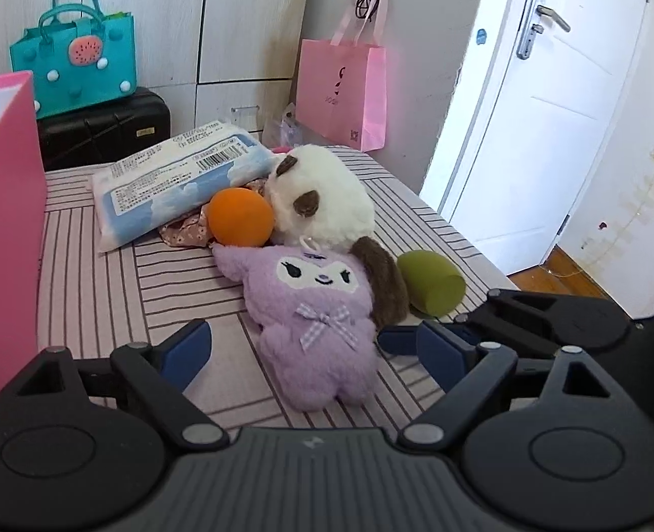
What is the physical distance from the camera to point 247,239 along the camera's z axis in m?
0.229

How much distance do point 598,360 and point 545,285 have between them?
5.013 ft

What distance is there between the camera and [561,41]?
0.717 m

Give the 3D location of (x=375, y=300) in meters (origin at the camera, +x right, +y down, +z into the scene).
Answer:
(0.029, 0.021, 0.231)

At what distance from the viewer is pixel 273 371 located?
0.652ft

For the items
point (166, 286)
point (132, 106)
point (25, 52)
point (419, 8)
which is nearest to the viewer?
point (166, 286)

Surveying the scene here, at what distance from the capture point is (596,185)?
4.131 ft

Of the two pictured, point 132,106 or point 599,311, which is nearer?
point 599,311

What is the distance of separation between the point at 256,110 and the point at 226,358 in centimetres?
114.9

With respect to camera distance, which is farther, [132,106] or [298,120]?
[298,120]

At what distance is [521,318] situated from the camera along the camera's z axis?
17.7 centimetres

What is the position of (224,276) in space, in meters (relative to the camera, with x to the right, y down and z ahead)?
(-0.067, 0.007, 0.243)

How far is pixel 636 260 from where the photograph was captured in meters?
1.159

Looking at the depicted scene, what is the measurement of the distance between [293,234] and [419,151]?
2.235 ft

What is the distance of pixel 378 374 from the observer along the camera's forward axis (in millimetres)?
211

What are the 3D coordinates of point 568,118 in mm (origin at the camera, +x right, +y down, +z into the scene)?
(760, -439, 937)

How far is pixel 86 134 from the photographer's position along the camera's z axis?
68.4 cm

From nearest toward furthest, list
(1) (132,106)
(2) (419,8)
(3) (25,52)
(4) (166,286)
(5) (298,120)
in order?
(4) (166,286), (3) (25,52), (2) (419,8), (1) (132,106), (5) (298,120)

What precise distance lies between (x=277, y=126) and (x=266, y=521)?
123.1cm

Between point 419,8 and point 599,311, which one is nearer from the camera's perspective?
point 599,311

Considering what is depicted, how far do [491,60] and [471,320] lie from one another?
28.94 inches

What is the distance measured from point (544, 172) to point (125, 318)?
124.3 cm

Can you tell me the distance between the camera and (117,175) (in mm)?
262
